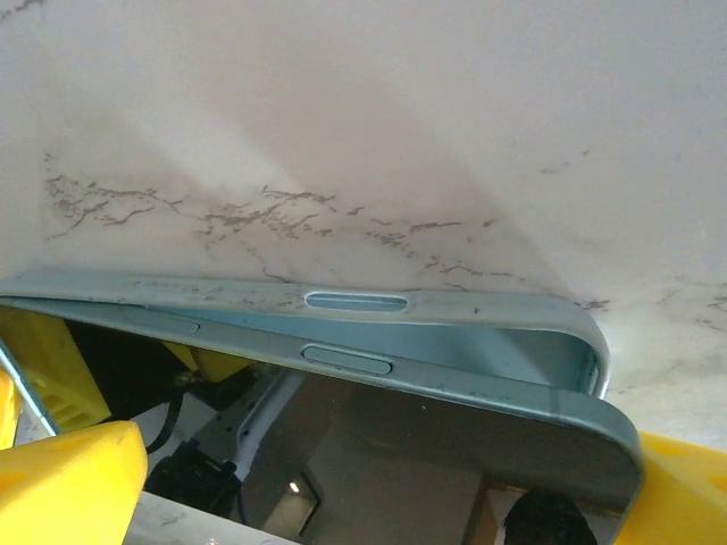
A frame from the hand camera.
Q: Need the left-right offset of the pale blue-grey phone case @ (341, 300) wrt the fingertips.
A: Left: 0.6 centimeters.
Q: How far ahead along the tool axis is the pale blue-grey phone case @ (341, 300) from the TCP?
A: 2.0 centimeters.
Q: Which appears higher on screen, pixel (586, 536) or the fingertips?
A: The fingertips.
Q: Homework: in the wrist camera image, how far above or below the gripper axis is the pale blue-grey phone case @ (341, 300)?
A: Up: 2.4 centimeters.
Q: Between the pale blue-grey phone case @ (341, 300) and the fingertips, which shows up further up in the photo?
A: The pale blue-grey phone case @ (341, 300).
